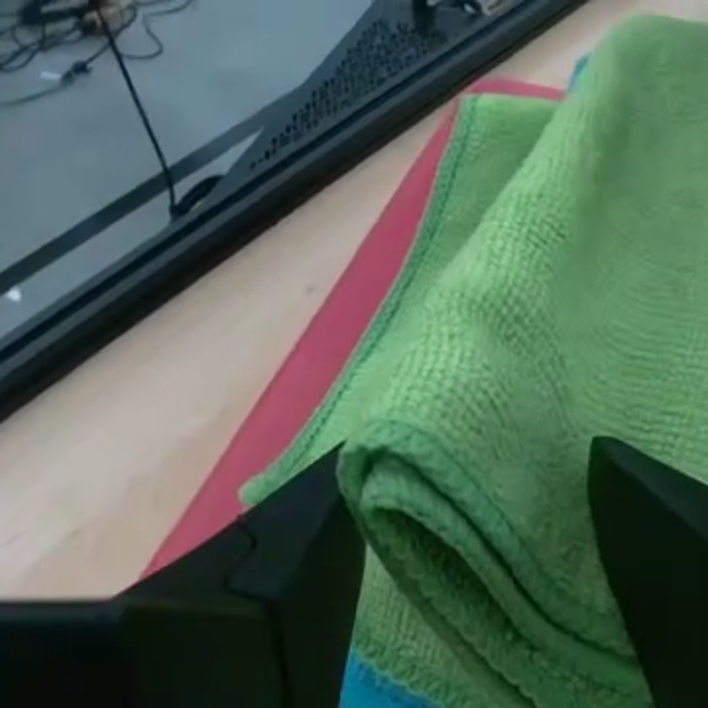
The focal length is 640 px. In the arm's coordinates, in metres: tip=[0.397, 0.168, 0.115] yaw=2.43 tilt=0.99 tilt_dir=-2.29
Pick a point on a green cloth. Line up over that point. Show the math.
Green cloth: pixel (661, 282)
Where the gripper would land: (482, 471)
Error right in the picture ≈ 0.043 m
Error up in the picture ≈ 0.050 m
Picture right, in the arm's axes = (cos(yaw), sin(yaw)) = (cos(2.43), sin(2.43)) = (-0.757, 0.653)
Picture up, in the arm's axes = (-sin(yaw), cos(yaw)) = (-0.653, -0.757)
Move = error right × picture right + error up × picture up = 0.043 × (-0.757, 0.653) + 0.050 × (-0.653, -0.757) = (-0.065, -0.010) m
New position = tip + move = (0.397, 0.168) + (-0.065, -0.010) = (0.332, 0.158) m
Length of the move = √((-0.065)² + (-0.010)²) = 0.066 m
Lined up before moving (within 0.02 m)? 0.066 ≥ 0.02, so no
